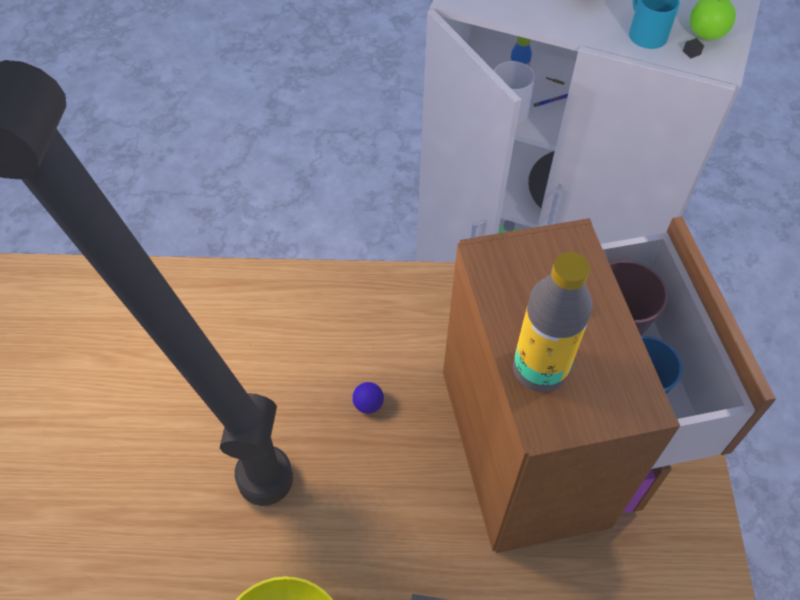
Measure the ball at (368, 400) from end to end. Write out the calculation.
Physical size ≈ 4.1 cm
Edges: (368, 382), (368, 413)
Size in the image = 413 − 382 = 31 px
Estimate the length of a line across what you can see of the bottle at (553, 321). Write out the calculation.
Physical size ≈ 5.2 cm
Edges: (526, 312), (583, 331)
Size in the image = √((583 − 526)² + (331 − 312)²) = 60 px
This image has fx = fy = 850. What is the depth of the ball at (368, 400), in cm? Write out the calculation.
Depth = focal length × physical size / size in the image = 850 × 4.1 / 31 = 112.4 cm
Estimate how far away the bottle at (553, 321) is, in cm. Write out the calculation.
Depth = focal length × physical size / size in the image = 850 × 5.2 / 60 = 73.7 cm
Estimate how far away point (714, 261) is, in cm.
234.6
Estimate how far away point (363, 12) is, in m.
2.916
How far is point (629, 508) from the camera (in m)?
1.060
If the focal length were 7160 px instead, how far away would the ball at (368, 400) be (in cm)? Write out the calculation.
Depth = focal length × physical size / size in the image = 7160 × 4.1 / 31 = 947.0 cm
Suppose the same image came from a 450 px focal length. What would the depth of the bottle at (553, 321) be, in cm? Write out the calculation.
Depth = focal length × physical size / size in the image = 450 × 5.2 / 60 = 39.0 cm
